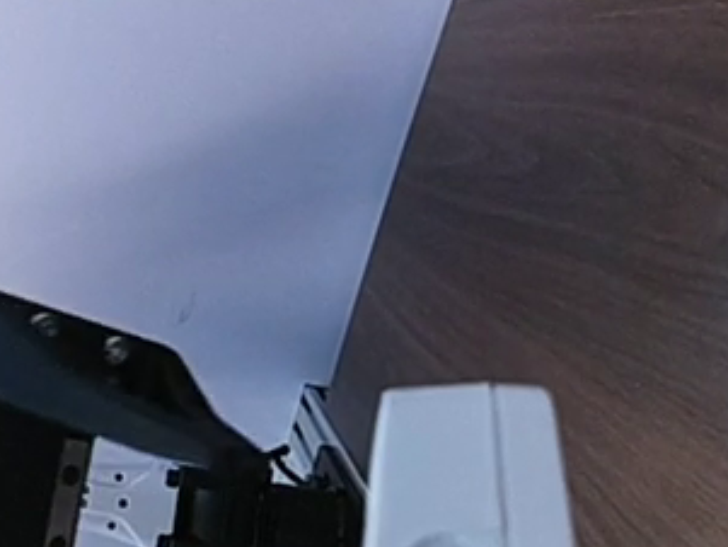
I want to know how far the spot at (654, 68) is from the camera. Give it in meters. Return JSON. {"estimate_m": 0.400}
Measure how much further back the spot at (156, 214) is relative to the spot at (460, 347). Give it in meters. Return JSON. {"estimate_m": 0.211}
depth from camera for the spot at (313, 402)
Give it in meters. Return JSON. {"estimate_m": 0.798}
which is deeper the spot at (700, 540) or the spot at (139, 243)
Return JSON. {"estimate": "spot at (139, 243)"}
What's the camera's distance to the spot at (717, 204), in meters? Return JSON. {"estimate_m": 0.333}
